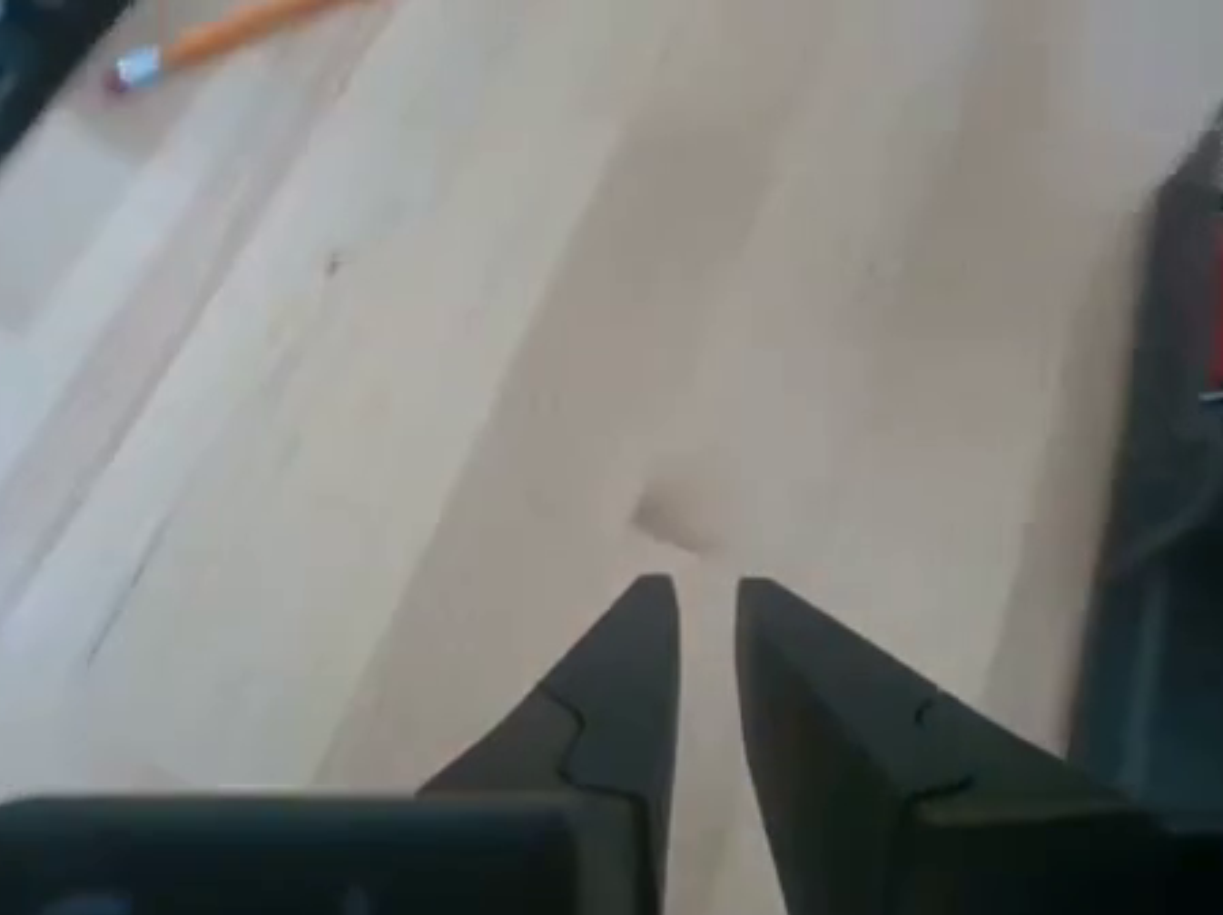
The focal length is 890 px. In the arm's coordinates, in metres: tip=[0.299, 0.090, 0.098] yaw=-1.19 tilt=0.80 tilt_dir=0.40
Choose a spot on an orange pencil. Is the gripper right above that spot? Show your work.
Orange pencil: pixel (213, 39)
Going straight down, the gripper lands at: (693, 643)
Error right in the picture: about -0.141 m
Error up in the picture: about 0.228 m
Picture right, in the arm's axes = (cos(yaw), sin(yaw)) = (cos(-1.19), sin(-1.19)) = (0.372, -0.928)
Picture up, in the arm's axes = (-sin(yaw), cos(yaw)) = (0.928, 0.372)
Move = error right * picture right + error up * picture up = -0.141 * (0.372, -0.928) + 0.228 * (0.928, 0.372) = (0.159, 0.216) m
Goal = tip + move = (0.299, 0.090) + (0.159, 0.216) = (0.458, 0.306) m
Length of the move = sqrt(0.159^2 + 0.216^2) = 0.268 m
Lined up (within 0.02 m)? 0.268 >= 0.02, so no
